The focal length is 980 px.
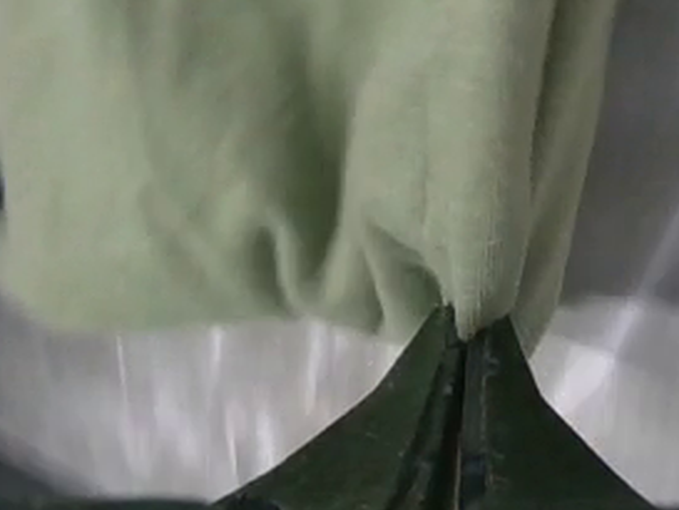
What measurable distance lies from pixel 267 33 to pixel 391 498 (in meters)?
0.115

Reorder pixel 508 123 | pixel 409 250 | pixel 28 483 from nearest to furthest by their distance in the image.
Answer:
1. pixel 508 123
2. pixel 409 250
3. pixel 28 483

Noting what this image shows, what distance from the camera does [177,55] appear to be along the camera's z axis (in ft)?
0.615

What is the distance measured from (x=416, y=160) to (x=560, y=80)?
2.6 centimetres

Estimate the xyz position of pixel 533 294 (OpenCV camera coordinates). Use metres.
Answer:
(0.031, 0.006, 0.153)

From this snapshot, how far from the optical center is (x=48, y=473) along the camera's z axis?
351 mm

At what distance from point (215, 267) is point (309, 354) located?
4.1cm

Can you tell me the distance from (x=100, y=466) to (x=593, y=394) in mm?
193

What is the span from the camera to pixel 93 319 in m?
0.236

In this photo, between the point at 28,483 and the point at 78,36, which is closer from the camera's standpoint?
the point at 78,36

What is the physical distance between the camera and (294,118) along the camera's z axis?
0.583 ft

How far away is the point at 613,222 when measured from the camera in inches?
6.19

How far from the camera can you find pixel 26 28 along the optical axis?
21.8cm

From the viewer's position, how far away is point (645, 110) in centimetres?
14.4

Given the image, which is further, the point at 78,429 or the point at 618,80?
the point at 78,429

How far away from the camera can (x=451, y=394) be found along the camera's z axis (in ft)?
0.359

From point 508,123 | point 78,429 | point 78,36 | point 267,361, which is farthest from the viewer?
point 78,429

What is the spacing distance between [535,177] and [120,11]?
0.092 metres

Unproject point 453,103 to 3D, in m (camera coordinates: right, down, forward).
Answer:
(0.017, -0.022, 0.142)

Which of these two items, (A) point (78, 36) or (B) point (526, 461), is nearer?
(B) point (526, 461)

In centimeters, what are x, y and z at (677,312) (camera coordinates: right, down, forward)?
(5.6, 1.0, 15.6)

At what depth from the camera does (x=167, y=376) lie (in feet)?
0.897

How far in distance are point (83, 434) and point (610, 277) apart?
0.208 m
